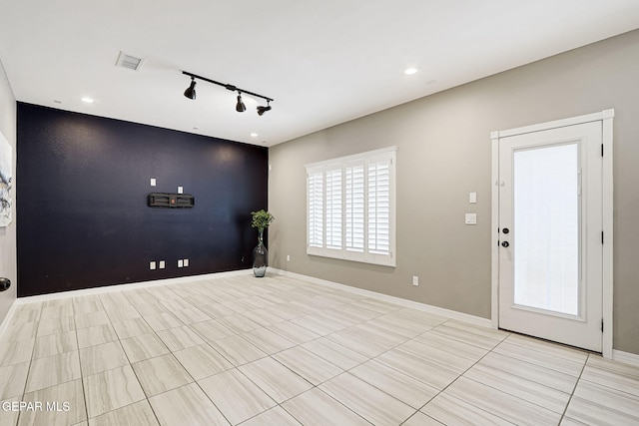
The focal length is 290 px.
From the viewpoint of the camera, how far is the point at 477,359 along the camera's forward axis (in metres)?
2.60

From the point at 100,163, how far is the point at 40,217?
1141mm

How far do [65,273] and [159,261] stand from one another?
129 cm

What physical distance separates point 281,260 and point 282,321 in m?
2.94

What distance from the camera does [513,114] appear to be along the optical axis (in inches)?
126

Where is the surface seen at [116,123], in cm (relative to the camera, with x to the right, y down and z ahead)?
(-344, -152, 495)

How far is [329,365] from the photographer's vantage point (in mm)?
2484

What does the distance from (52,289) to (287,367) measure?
4.20 m

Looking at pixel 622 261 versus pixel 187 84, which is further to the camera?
pixel 187 84

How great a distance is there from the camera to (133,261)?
5062 millimetres

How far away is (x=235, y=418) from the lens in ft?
5.97

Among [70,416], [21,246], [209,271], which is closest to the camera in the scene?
[70,416]

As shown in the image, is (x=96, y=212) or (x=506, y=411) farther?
(x=96, y=212)

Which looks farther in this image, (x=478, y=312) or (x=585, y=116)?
(x=478, y=312)

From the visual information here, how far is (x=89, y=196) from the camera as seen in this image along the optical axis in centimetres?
469

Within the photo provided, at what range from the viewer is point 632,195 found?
2.53 meters

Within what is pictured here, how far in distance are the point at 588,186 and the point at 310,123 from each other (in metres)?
3.83

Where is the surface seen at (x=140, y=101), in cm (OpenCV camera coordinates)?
(-253, -158, 412)

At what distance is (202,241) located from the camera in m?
5.85

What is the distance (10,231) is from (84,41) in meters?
2.63

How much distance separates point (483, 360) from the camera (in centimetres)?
259

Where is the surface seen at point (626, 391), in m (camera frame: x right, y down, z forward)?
(2.24, 1.30, 2.13)

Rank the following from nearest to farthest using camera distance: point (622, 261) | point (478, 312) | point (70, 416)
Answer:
1. point (70, 416)
2. point (622, 261)
3. point (478, 312)
